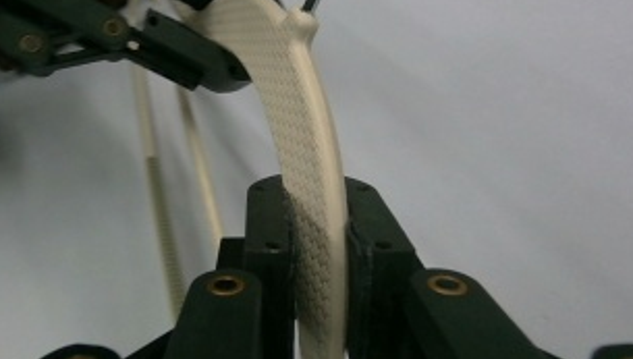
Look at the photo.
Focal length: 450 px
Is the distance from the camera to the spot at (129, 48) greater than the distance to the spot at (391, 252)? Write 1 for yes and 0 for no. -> 1
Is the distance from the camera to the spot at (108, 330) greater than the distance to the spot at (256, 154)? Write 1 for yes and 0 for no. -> 0
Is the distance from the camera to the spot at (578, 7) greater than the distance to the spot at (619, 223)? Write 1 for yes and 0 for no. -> 1
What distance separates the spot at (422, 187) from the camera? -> I'd say 7.5 inches.
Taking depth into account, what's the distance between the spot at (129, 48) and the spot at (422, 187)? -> ~4.9 inches
